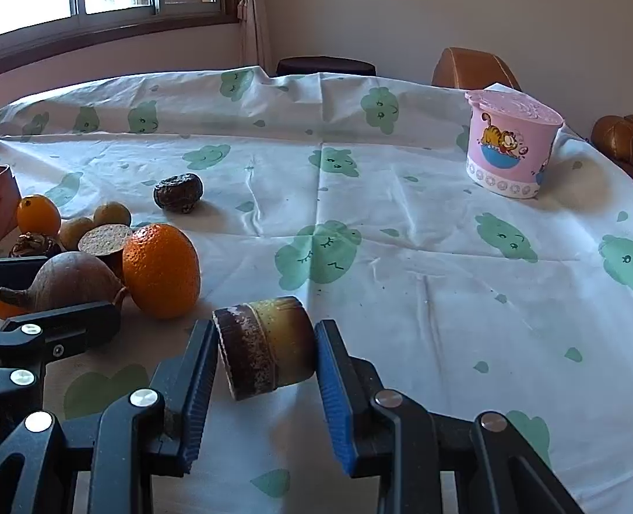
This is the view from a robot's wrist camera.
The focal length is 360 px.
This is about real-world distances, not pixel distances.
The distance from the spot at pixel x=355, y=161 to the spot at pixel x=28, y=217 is 285 millimeters.
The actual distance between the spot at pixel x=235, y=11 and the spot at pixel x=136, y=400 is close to 2491 millimeters.
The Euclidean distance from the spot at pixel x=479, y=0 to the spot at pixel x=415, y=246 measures 2357 millimeters.
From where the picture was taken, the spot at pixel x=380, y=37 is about 2026 millimeters away.
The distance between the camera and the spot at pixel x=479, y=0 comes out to 1658 millimeters.
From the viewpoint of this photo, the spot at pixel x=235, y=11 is 1898 millimeters away.
